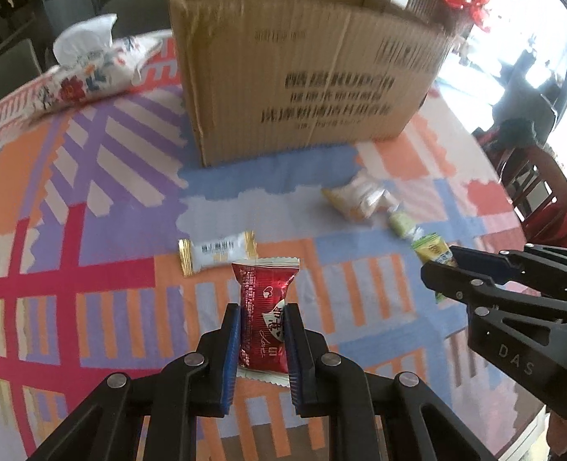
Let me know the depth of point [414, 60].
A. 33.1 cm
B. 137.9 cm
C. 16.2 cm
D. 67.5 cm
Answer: C
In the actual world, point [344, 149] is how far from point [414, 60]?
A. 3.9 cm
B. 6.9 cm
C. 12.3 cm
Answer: C
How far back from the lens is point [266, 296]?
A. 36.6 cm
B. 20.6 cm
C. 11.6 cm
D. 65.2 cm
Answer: C
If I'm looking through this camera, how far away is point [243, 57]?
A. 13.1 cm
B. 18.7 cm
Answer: A
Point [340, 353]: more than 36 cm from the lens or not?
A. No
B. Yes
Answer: A
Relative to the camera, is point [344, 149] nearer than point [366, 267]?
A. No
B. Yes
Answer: A
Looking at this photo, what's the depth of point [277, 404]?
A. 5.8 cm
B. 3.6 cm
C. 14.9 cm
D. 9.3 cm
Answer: C
